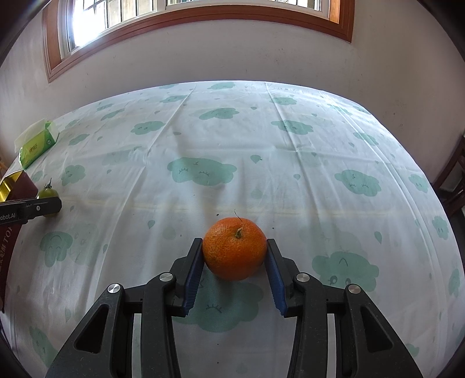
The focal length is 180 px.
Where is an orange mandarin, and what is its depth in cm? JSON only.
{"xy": [234, 251], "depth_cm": 9.6}
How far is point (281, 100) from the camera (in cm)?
32.7
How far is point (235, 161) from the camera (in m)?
0.191
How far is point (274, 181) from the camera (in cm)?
17.2
